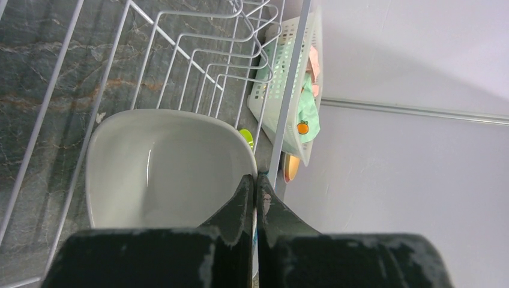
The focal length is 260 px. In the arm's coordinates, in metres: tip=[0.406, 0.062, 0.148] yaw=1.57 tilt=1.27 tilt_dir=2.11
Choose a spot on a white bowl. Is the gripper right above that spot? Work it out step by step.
White bowl: at (170, 158)
Going straight down, the gripper lands at: (143, 158)
Error right in the picture ≈ 0.008 m
Error up in the picture ≈ -0.001 m
Picture right, in the arm's axes = (cos(yaw), sin(yaw)) = (cos(1.57), sin(1.57)) = (0.001, 1.000)
Picture up, in the arm's axes = (-sin(yaw), cos(yaw)) = (-1.000, 0.001)
Move = error right × picture right + error up × picture up = 0.008 × (0.001, 1.000) + (-0.001) × (-1.000, 0.001) = (0.001, 0.008) m
Target = tip + move = (0.406, 0.062) + (0.001, 0.008) = (0.407, 0.070) m
Length of the move = √(0.001² + 0.008²) = 0.008 m
Lined up (within 0.02 m)? 0.008 < 0.02, so yes
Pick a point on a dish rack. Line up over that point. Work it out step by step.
Dish rack: at (126, 54)
Going straight down, the gripper lands at: (143, 158)
Error right in the picture ≈ 0.056 m, ignoring height (the point only appears left of the landing spot because of the viewpoint)
Error up in the picture ≈ 0.064 m
Picture right, in the arm's axes = (cos(yaw), sin(yaw)) = (cos(1.57), sin(1.57)) = (0.001, 1.000)
Picture up, in the arm's axes = (-sin(yaw), cos(yaw)) = (-1.000, 0.001)
Move = error right × picture right + error up × picture up = 0.056 × (0.001, 1.000) + 0.064 × (-1.000, 0.001) = (-0.064, 0.056) m
Target = tip + move = (0.406, 0.062) + (-0.064, 0.056) = (0.342, 0.118) m
Length of the move = √((-0.064)² + 0.056²) = 0.085 m
Already lined up (within 0.02 m)? 0.085 ≥ 0.02, so no
